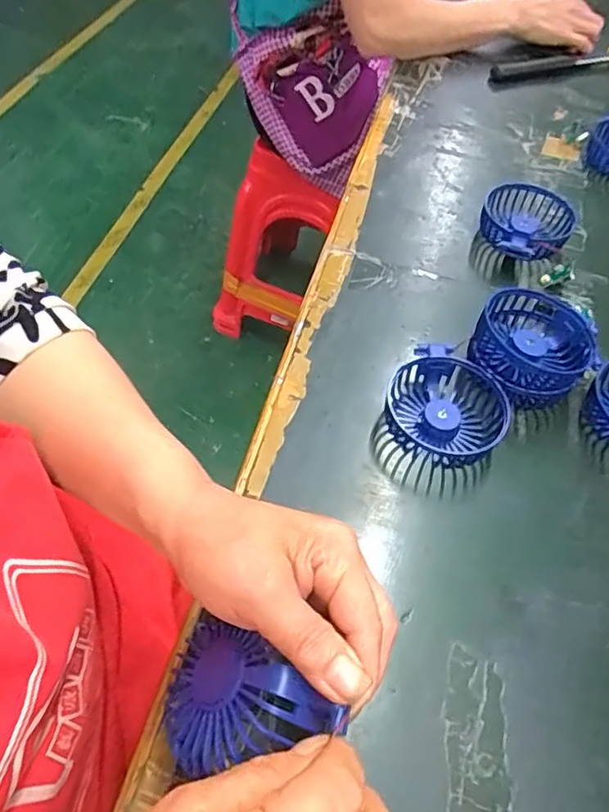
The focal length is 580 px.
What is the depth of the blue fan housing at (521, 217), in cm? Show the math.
Endpoints: (479, 222), (576, 222)
Actual size: about 9.5 cm
Size in pixels = 576 - 479 = 97 px
Depth = focal length * actual size / size in pixels = 580 * 9.5 / 97 = 56.8 cm
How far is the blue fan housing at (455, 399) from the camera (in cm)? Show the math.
Endpoints: (390, 381), (503, 438)
Actual size: about 9.7 cm
Size in pixels = sqrt((503 - 390)^2 + (438 - 381)^2) = 127 px
Depth = focal length * actual size / size in pixels = 580 * 9.7 / 127 = 44.3 cm
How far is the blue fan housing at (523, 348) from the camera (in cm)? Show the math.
Endpoints: (489, 299), (575, 385)
Actual size: about 9.8 cm
Size in pixels = sqrt((575 - 489)^2 + (385 - 299)^2) = 122 px
Depth = focal length * actual size / size in pixels = 580 * 9.8 / 122 = 46.6 cm
